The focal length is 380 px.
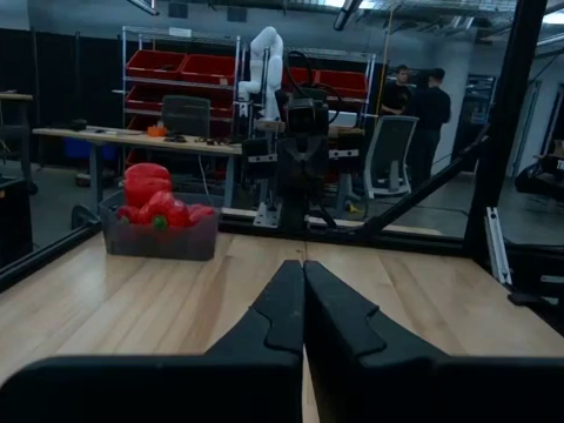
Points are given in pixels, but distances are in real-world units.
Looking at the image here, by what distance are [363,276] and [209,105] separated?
299.4cm

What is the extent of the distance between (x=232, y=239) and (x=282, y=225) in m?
0.106

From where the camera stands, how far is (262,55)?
8.351ft

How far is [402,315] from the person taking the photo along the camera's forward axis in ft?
1.681

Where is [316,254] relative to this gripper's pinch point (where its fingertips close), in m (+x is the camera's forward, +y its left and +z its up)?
(0.588, -0.055, -0.058)

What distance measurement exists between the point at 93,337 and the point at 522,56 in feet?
2.630

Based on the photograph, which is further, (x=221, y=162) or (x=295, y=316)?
(x=221, y=162)

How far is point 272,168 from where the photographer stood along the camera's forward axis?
0.610 metres

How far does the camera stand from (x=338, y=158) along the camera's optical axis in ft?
1.932

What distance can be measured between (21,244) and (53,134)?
108.9 cm

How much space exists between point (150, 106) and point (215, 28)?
1.356 metres

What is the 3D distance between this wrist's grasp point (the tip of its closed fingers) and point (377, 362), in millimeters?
54

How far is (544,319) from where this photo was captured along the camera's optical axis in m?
0.545

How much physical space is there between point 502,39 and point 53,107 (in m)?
4.978

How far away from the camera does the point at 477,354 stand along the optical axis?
0.441 metres

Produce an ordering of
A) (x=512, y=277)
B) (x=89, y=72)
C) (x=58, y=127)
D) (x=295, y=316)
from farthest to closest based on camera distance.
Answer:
(x=89, y=72) → (x=58, y=127) → (x=512, y=277) → (x=295, y=316)

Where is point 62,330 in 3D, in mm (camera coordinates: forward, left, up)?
(400, 236, -129)

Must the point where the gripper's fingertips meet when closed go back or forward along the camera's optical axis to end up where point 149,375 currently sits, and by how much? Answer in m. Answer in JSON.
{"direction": "back", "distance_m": 0.075}

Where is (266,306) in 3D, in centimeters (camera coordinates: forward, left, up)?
(7.6, 0.3, -1.9)

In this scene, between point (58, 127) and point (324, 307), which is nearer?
point (324, 307)

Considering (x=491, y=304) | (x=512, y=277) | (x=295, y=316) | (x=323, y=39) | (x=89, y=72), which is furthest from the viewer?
(x=323, y=39)

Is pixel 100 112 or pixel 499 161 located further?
pixel 100 112

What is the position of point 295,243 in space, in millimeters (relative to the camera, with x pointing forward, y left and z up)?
(742, -26, -63)

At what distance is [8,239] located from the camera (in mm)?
1999

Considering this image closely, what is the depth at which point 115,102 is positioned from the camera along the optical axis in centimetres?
369.1

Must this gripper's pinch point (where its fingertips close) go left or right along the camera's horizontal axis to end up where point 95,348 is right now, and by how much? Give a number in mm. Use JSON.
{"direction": "left", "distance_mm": 198}

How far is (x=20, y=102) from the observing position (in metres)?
3.380
